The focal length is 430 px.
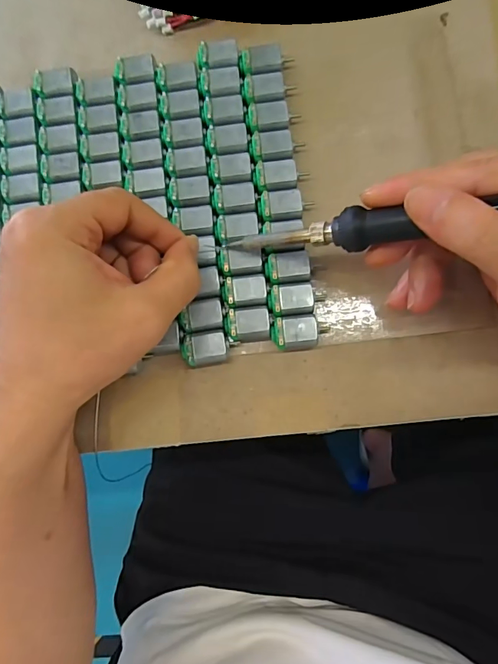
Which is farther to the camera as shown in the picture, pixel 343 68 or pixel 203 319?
pixel 343 68

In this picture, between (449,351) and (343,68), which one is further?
(343,68)

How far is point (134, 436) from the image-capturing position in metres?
0.267

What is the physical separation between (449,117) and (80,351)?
259 millimetres

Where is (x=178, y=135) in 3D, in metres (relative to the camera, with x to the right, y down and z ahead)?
(-0.044, -0.124, 0.270)

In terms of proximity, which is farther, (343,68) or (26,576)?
(343,68)

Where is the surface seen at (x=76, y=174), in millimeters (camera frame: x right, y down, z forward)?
(-110, -101, 274)

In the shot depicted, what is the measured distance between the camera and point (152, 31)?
29.4 cm

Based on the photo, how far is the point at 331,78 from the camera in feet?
0.928

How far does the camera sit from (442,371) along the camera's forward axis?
0.255 metres

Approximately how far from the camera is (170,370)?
27.0 centimetres

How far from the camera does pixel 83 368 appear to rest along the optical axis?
0.193 metres

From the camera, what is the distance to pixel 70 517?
249 mm

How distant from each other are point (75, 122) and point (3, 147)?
0.050 m

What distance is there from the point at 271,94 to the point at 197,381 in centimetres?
18.5

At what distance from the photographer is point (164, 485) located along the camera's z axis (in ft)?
1.421

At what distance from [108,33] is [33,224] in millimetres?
199

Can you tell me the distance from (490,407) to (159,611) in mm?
320

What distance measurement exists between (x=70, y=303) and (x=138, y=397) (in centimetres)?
9.9

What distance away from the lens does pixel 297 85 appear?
0.925 ft

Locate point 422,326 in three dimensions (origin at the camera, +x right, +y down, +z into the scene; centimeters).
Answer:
(10.3, -0.3, 25.6)
